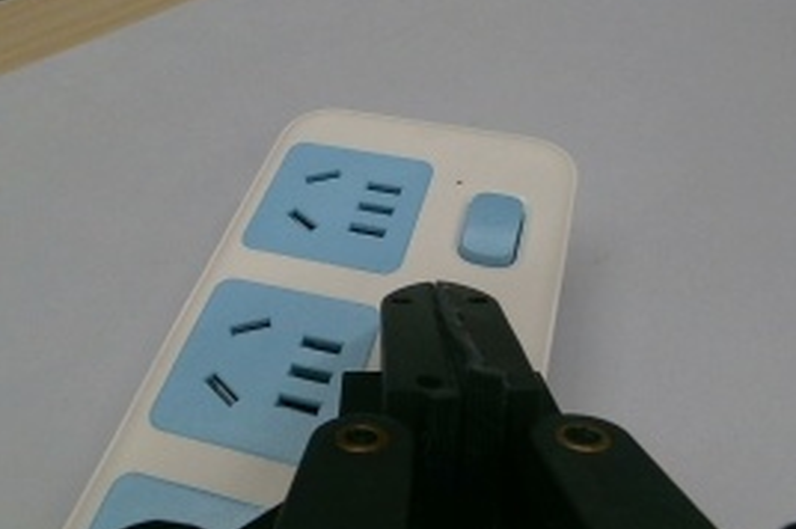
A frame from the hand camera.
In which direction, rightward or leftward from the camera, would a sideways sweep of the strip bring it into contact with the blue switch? rightward
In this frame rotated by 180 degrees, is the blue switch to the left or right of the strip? left
